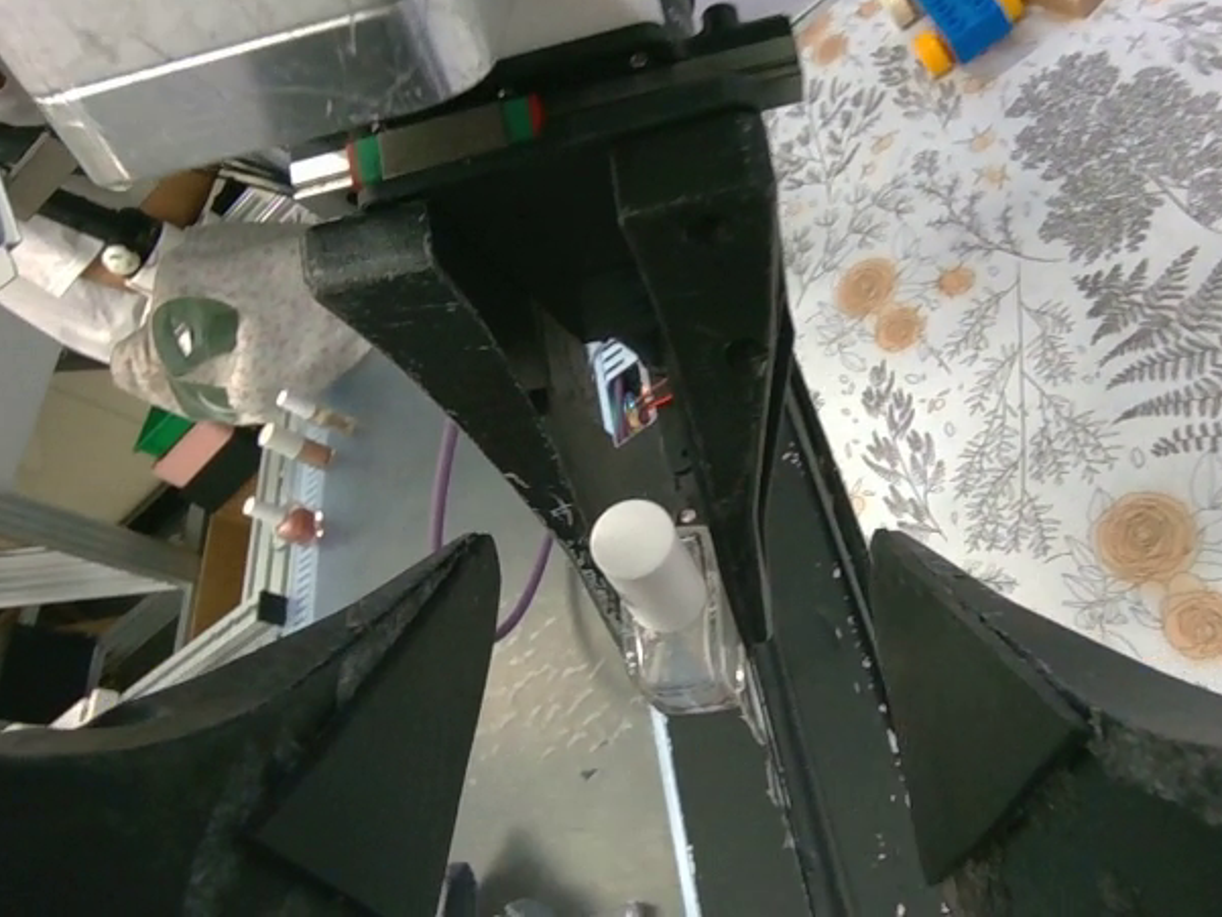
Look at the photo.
the floral cloth at (1162, 240) depth (from camera): 41 centimeters
estimated depth of the white cap at (639, 552): 15 centimeters
